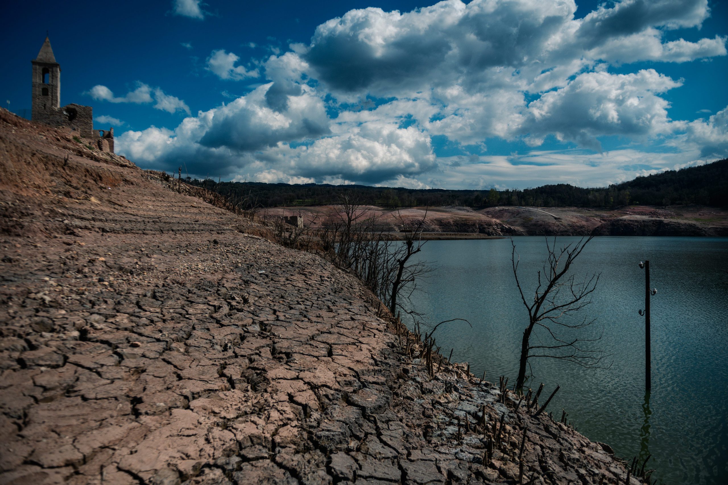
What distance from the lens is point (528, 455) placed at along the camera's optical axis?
12.1 feet

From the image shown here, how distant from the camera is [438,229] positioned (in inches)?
2685

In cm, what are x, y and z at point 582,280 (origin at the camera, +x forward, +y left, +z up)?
(2056, -1262, -219)

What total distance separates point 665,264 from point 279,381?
32.9 meters

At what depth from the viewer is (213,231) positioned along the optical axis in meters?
10.3

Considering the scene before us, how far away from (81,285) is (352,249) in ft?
43.9

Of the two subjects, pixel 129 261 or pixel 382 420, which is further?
pixel 129 261

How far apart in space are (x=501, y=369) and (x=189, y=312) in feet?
24.6

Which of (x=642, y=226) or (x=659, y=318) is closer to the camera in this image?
(x=659, y=318)

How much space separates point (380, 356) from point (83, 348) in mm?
3393

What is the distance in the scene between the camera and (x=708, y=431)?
6.91 meters

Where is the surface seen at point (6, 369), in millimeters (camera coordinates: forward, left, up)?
(2832, 2848, -1010)

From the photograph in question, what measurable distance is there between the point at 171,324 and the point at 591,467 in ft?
16.6

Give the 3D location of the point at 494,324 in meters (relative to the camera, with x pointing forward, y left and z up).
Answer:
(12.29, -4.51, -2.84)

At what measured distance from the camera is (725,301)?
51.2 ft

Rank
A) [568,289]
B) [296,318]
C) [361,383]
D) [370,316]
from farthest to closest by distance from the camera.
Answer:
[568,289]
[370,316]
[296,318]
[361,383]

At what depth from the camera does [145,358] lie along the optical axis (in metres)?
3.53

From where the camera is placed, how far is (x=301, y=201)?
4881 centimetres

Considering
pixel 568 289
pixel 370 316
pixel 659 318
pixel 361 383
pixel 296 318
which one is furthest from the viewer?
pixel 568 289

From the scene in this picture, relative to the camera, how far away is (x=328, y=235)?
14.6 metres

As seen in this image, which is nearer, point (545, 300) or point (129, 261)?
point (129, 261)

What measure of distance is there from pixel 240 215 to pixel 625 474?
1367 cm

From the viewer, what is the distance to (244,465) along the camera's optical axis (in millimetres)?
2637
